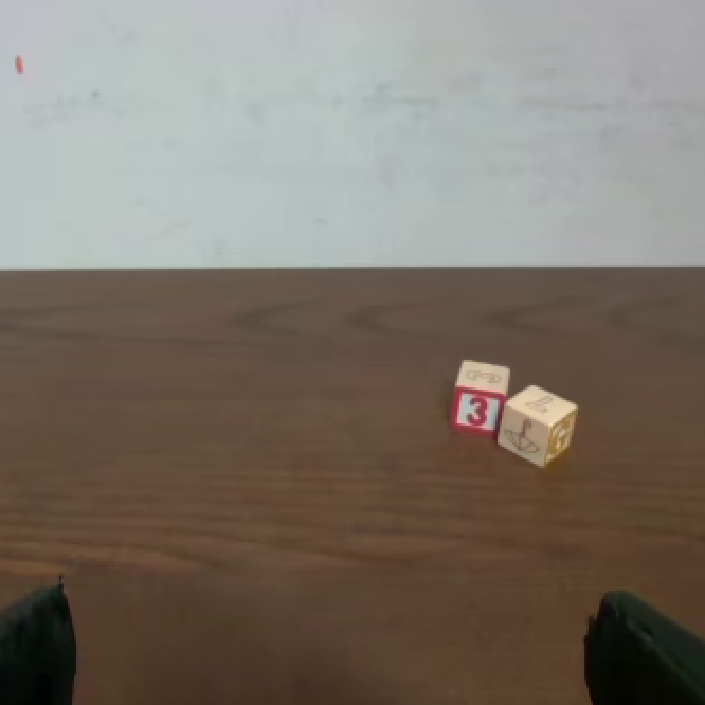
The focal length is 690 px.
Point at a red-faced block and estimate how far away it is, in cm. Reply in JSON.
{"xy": [481, 382], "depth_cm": 39.9}
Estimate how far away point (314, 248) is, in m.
0.607
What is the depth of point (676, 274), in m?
0.619
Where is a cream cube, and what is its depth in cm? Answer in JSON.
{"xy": [543, 413], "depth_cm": 37.3}
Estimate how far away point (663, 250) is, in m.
0.619
